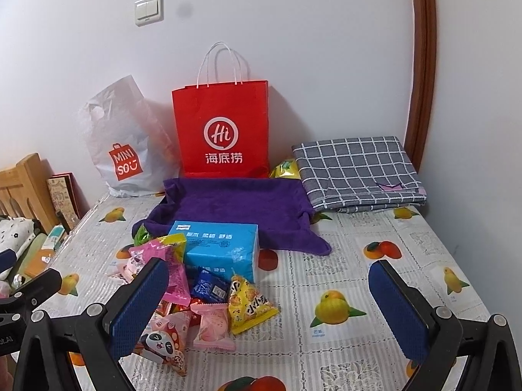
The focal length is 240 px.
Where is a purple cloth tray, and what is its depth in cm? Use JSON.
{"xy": [277, 206], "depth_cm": 54.9}
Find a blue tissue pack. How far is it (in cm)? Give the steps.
Position in the image: (226, 249)
Edges: (185, 250), (258, 253)
Size in the image = √((258 − 185)² + (253 − 250)²) = 73 px
Physical size ≈ 11.4 cm
Depth = focal length × physical size / size in the image = 240 × 11.4 / 73 = 37.5 cm
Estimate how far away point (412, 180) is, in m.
0.574
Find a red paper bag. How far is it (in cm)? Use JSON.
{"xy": [222, 121], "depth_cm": 53.2}
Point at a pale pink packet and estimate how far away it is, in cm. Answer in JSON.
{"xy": [213, 334], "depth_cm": 25.5}
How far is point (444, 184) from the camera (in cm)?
54.3
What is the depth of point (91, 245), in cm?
41.5
